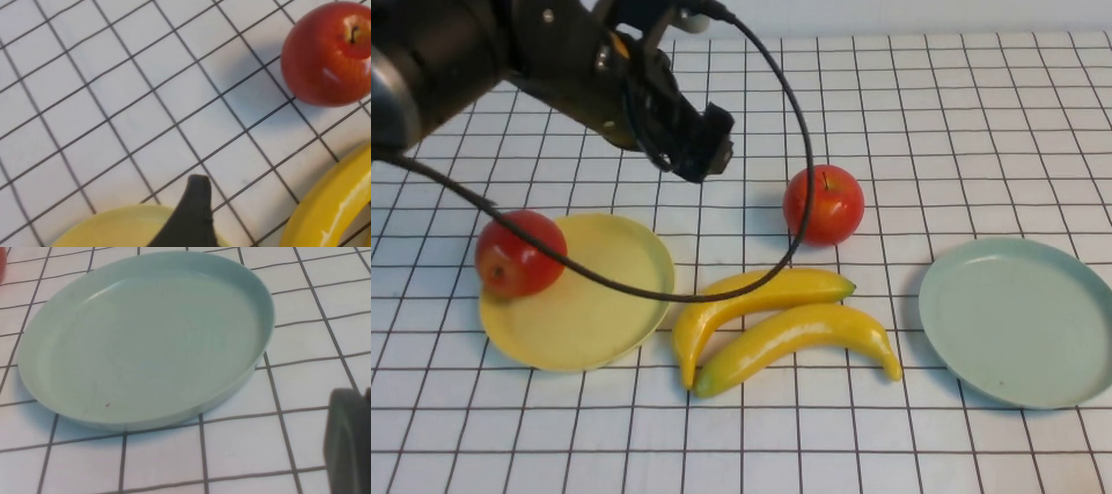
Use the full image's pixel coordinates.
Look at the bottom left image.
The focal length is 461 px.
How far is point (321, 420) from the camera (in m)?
0.290
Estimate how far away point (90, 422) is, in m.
0.299
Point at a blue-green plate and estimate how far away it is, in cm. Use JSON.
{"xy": [145, 340], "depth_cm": 37.0}
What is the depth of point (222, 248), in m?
0.464
